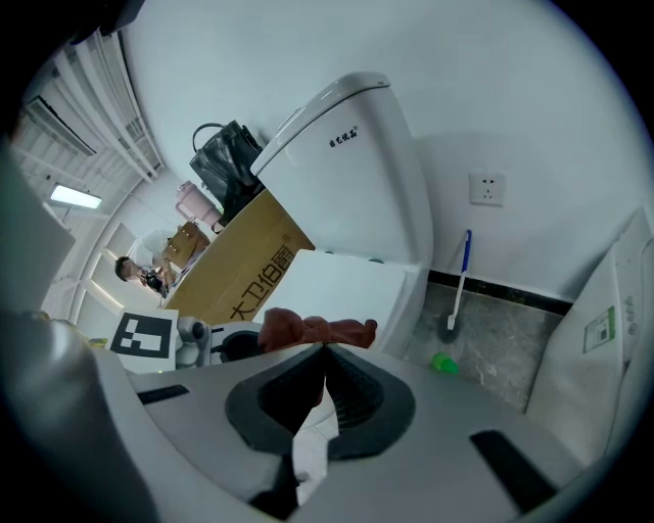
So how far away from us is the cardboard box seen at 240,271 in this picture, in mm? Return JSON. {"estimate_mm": 482}
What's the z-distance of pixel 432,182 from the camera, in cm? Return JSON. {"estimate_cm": 31.2}
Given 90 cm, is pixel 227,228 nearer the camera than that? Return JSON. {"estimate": true}
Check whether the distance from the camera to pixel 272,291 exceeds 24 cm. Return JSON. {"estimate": true}
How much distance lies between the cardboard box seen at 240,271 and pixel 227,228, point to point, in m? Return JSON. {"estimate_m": 0.148}
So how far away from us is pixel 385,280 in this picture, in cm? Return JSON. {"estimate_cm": 26.7}
